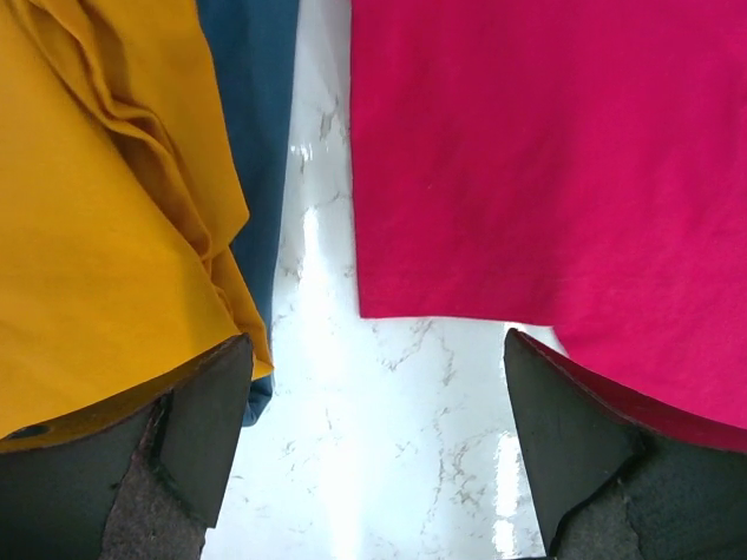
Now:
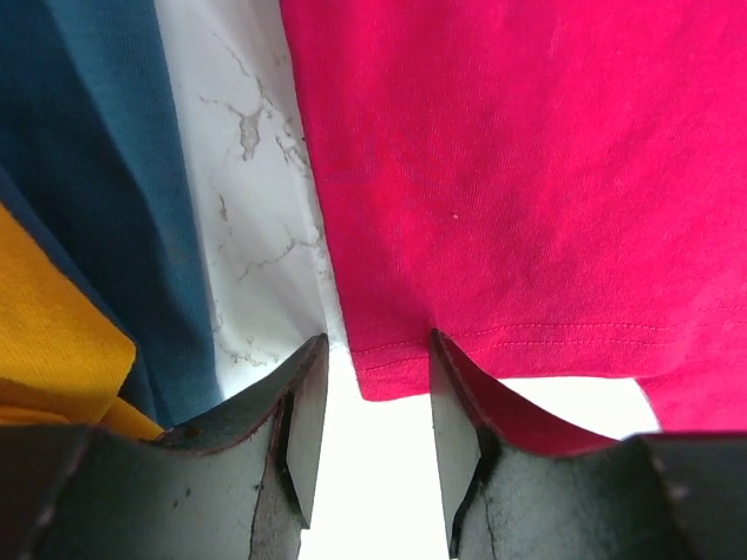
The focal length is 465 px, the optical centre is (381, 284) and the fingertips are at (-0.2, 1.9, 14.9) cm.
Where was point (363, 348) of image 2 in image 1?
[365, 274]
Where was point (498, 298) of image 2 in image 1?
[455, 250]
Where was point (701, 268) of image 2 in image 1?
[584, 238]
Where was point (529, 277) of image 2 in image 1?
[474, 236]
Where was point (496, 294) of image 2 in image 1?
[453, 247]
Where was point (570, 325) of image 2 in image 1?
[502, 275]
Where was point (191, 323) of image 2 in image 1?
[277, 220]
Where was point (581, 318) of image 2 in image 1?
[509, 270]
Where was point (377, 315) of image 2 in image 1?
[377, 250]
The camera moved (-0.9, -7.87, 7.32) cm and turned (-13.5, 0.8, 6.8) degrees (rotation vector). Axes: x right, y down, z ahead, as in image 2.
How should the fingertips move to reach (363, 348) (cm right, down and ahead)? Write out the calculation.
In image 1: (365, 274)
Lens distortion: small
Corrected for the turn = (365, 274) rotated by (13.5, -0.8, -6.8) degrees = (350, 164)
Shift in y = 164 - 348 = -184 px
Pixels from centre = 164 - 284 = -120 px
Depth = (focal length * move down - pixels from centre * move ahead) / shift = (465 * (-7.87) - (-120) * 7.32) / (-184) = (-3659.55 - (-878.4)) / (-184) = -2781.15 / (-184) = 15.1 cm
Right of the camera = (x - centre x) * depth / focal length = (363 - 381) * 15.1 / 465 = -0.6 cm
Down from the camera = (y - centre y) * depth / focal length = (348 - 284) * 15.1 / 465 = 2.1 cm
Offset = (right, down, depth) - fingertips = (-0.6, 2.1, 15.1) - (-0.2, 1.9, 14.9) = (-0.4, 0.2, 0.2) cm
If I closed now, would that point be between the fingertips? yes
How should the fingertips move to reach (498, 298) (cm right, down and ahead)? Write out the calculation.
In image 1: (455, 250)
Lens distortion: small
Corrected for the turn = (455, 250) rotated by (13.5, -0.8, -6.8) degrees = (440, 127)
Shift in y = 127 - 298 = -171 px
Pixels from centre = 127 - 284 = -157 px
Depth = (focal length * move down - pixels from centre * move ahead) / shift = (465 * (-7.87) - (-157) * 7.32) / (-171) = (-3659.55 - (-1149.24)) / (-171) = -2510.31 / (-171) = 14.7 cm
Right of the camera = (x - centre x) * depth / focal length = (498 - 381) * 14.7 / 465 = 3.7 cm
Down from the camera = (y - centre y) * depth / focal length = (298 - 284) * 14.7 / 465 = 0.4 cm
Offset = (right, down, depth) - fingertips = (3.7, 0.4, 14.7) - (-0.2, 1.9, 14.9) = (3.9, -1.5, -0.2) cm
If I closed now, would that point be between the fingertips? maybe
